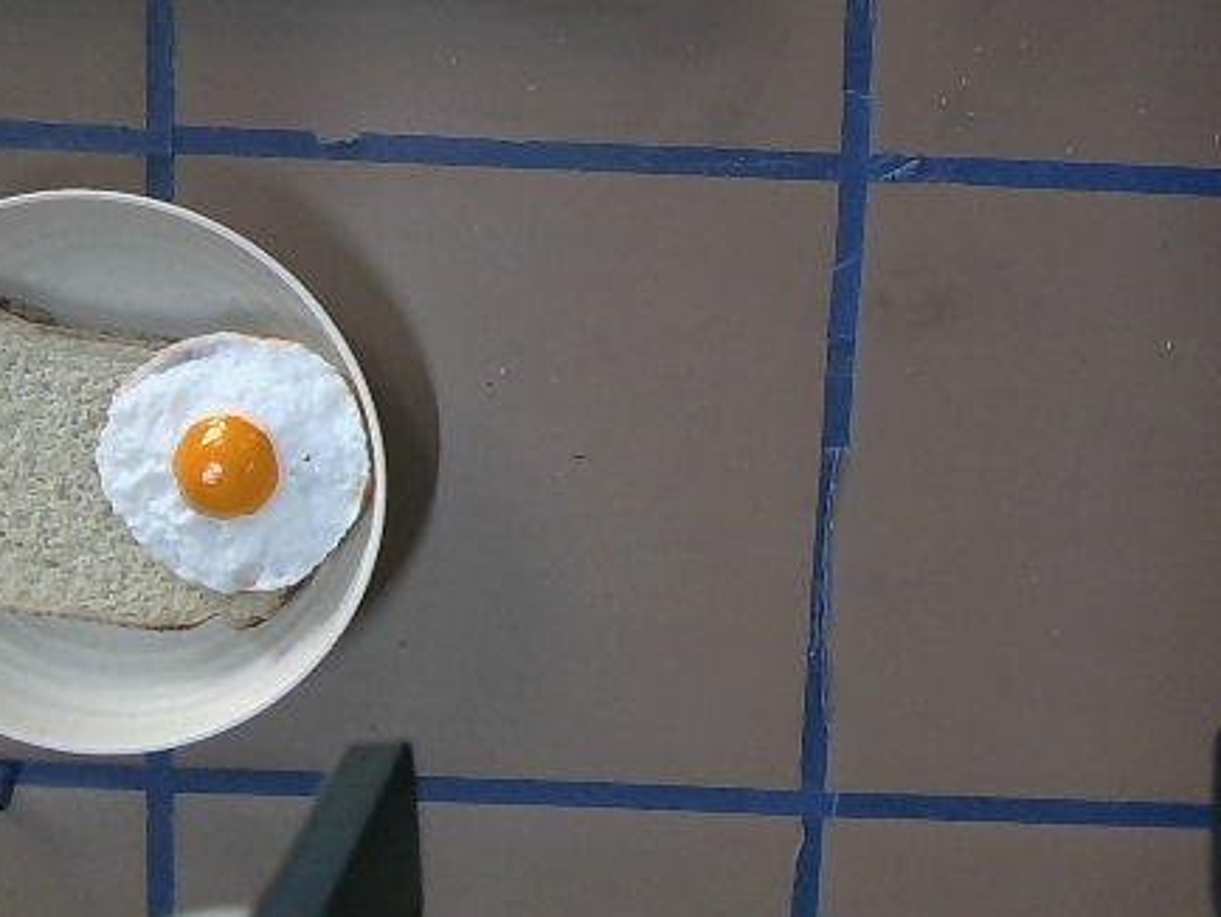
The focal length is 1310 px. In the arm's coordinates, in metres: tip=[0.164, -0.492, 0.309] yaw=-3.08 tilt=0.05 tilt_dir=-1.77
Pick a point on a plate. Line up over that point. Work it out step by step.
Plate: at (88, 246)
Where the gripper would land: (733, 401)
Offset right in the image ≈ -0.222 m
Offset up in the image ≈ 0.061 m
Image right, in the arm's axes = (cos(yaw), sin(yaw)) = (cos(-3.08), sin(-3.08)) = (-0.998, -0.062)
Image up, in the arm's axes = (-sin(yaw), cos(yaw)) = (0.062, -0.998)
Move = offset right · image right + offset up · image up = -0.222 · (-0.998, -0.062) + 0.061 · (0.062, -0.998) = (0.225, -0.047) m
Goal = tip + move = (0.164, -0.492) + (0.225, -0.047) = (0.389, -0.539) m
Length of the move = √(0.225² + (-0.047)²) = 0.230 m
Already lined up (within 0.02 m)? 0.230 ≥ 0.02, so no
